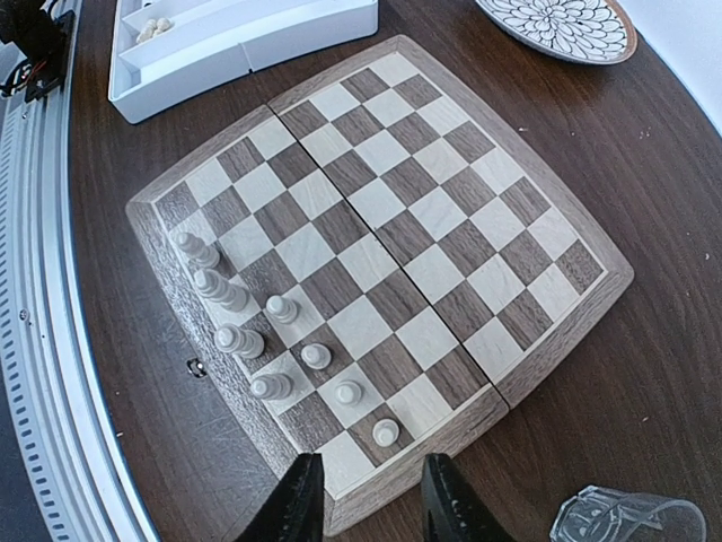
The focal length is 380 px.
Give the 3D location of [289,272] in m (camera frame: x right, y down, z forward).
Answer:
(-0.050, 0.003, 0.245)

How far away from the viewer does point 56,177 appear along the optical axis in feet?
0.995

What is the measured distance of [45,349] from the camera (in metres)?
0.253

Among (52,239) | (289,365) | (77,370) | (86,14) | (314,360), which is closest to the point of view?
(314,360)

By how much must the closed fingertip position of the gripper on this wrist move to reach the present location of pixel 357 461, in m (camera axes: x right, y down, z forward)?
(-0.008, 0.062, 0.119)

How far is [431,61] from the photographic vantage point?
0.295 meters

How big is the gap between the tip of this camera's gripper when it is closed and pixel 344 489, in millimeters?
140

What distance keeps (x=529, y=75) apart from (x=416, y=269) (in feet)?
0.797

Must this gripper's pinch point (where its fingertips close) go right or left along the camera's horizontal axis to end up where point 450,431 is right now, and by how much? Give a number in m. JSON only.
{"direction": "right", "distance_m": 0.049}

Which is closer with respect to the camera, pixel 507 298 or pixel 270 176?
pixel 507 298

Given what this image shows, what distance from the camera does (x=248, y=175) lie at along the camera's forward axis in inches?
10.44

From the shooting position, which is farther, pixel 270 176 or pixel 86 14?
pixel 86 14

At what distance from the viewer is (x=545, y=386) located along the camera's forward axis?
0.244 m

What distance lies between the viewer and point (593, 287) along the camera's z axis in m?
0.238

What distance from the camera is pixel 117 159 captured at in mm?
305

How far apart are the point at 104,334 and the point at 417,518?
277 mm

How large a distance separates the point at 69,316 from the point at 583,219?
1.403 feet

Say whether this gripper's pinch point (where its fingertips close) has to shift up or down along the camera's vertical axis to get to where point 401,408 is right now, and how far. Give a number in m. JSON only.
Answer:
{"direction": "down", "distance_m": 0.030}

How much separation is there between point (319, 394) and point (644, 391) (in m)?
0.251

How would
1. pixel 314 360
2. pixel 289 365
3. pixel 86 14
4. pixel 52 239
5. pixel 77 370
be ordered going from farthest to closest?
pixel 86 14
pixel 52 239
pixel 77 370
pixel 289 365
pixel 314 360

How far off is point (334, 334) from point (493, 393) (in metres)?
0.106

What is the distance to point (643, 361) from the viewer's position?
9.66 inches

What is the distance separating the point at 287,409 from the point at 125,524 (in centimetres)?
18.5

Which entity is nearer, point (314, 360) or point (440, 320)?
point (314, 360)

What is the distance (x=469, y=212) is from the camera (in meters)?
0.254

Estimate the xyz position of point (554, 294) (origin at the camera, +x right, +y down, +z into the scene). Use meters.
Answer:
(0.126, 0.017, 0.237)

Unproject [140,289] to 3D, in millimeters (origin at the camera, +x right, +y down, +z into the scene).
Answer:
(-180, 17, 269)
